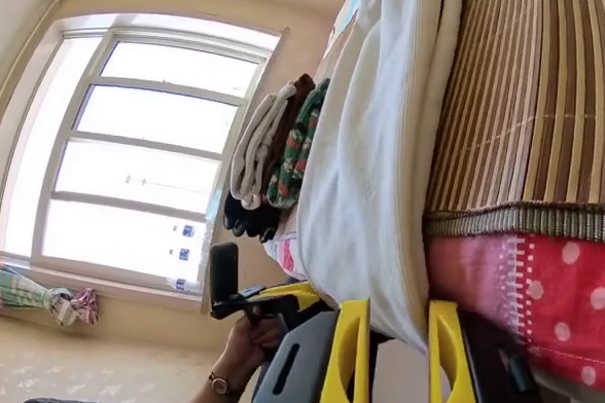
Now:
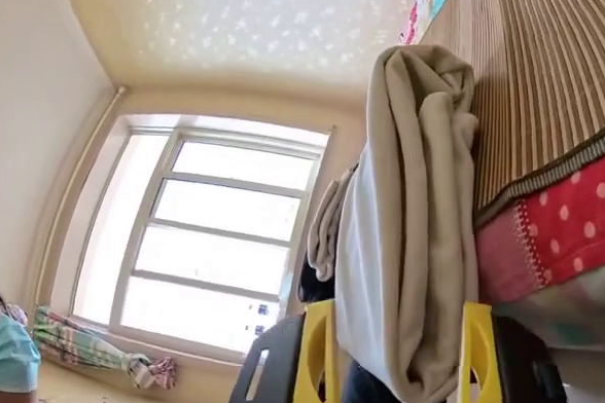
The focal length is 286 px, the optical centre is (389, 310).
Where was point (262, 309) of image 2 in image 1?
[187, 231]
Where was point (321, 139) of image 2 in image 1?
[269, 41]
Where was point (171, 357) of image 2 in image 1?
[92, 288]
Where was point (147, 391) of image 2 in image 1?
[71, 328]
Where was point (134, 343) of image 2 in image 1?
[55, 276]
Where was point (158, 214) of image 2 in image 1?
[82, 126]
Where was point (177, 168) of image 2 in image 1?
[106, 72]
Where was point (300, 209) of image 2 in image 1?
[237, 118]
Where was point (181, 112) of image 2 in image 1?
[120, 11]
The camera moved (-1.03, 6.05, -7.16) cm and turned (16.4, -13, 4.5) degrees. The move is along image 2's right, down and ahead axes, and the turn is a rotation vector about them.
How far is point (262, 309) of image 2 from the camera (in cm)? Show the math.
In image 1: (187, 231)
Lens distortion: too large to triangulate
Estimated depth ≈ 171.6 cm
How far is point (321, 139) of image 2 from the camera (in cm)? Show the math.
In image 1: (269, 41)
Lens distortion: too large to triangulate
Estimated depth ≈ 182.4 cm
